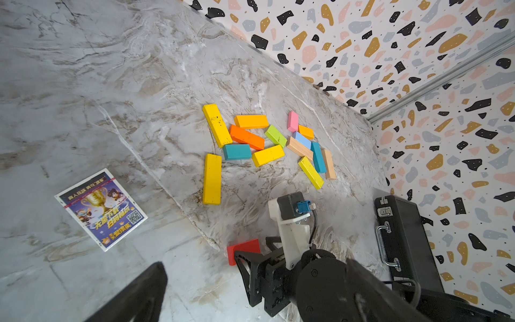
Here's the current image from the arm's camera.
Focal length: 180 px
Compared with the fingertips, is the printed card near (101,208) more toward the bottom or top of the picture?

top

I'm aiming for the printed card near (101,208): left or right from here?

left

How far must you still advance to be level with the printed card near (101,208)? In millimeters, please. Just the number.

129

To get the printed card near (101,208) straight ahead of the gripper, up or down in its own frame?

down

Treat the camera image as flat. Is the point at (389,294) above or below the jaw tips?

below

